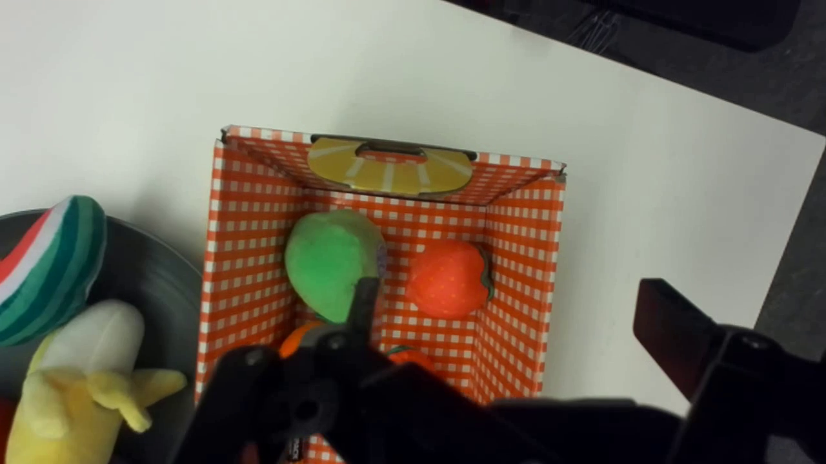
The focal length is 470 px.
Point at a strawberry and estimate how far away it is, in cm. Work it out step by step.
Pixel: (448, 278)
Endpoints: (444, 318), (453, 240)
Span in the image = √((453 - 444)² + (318 - 240)²) = 79 px
Real span ≈ 4.9 cm
Depth = focal length × real span / span in the image = 470 × 4.9 / 79 = 29.2 cm
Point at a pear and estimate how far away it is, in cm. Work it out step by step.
Pixel: (331, 261)
Endpoints: (300, 297), (365, 215)
Span in the image = √((365 - 300)² + (297 - 215)²) = 105 px
Real span ≈ 6.5 cm
Depth = focal length × real span / span in the image = 470 × 6.5 / 105 = 29.1 cm
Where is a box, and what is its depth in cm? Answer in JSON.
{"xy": [248, 257], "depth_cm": 27.4}
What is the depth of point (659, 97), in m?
0.337
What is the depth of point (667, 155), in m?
0.341
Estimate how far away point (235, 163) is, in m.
0.251
